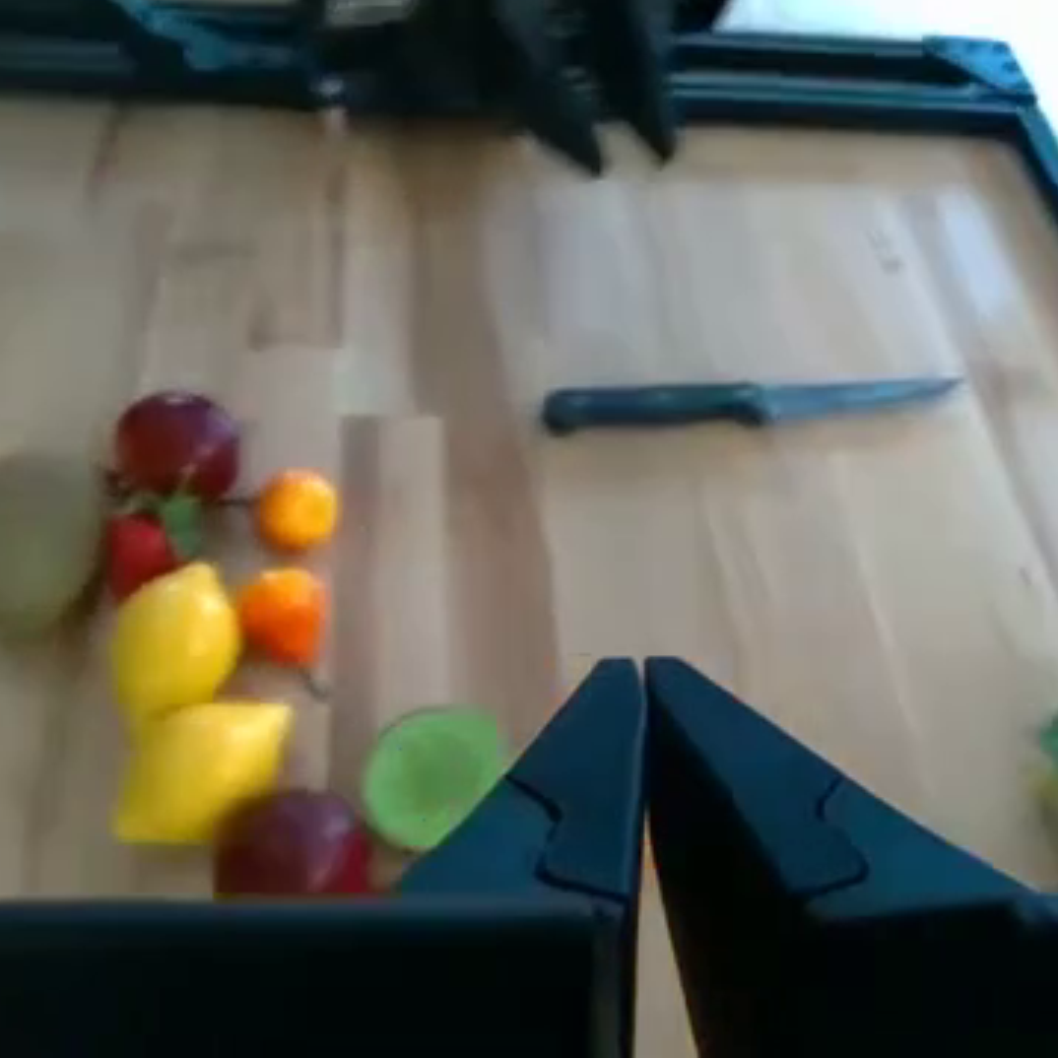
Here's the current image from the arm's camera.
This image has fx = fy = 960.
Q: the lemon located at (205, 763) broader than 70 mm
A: Nope.
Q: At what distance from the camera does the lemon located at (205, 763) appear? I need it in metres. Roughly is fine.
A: 0.30 m.
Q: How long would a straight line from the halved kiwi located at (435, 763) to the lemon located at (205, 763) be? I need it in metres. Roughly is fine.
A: 0.07 m.
